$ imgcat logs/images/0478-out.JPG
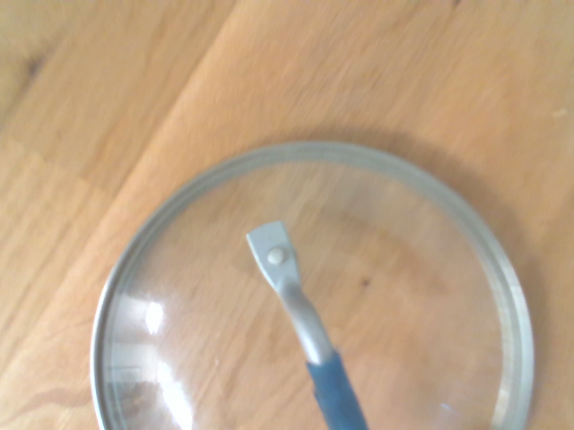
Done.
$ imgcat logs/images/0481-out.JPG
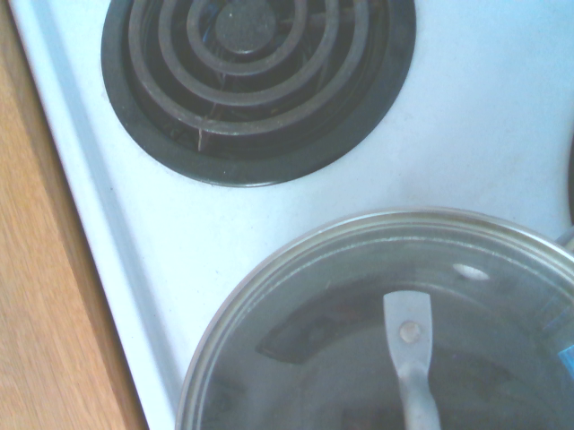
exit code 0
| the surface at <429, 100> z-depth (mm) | 302 |
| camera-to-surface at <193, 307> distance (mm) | 300 |
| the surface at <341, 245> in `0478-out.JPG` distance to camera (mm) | 208 |
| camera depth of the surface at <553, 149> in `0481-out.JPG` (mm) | 288 |
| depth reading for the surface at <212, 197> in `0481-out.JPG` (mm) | 309 |
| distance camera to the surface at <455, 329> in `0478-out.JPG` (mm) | 207 |
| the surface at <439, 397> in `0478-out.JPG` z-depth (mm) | 207 |
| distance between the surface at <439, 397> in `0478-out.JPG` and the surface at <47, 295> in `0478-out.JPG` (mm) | 151 |
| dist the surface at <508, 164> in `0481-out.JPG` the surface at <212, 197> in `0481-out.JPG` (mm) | 162 |
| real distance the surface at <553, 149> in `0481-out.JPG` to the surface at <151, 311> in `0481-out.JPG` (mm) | 232 |
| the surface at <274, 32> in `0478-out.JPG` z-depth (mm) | 214 |
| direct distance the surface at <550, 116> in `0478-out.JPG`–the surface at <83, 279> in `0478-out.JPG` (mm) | 190 |
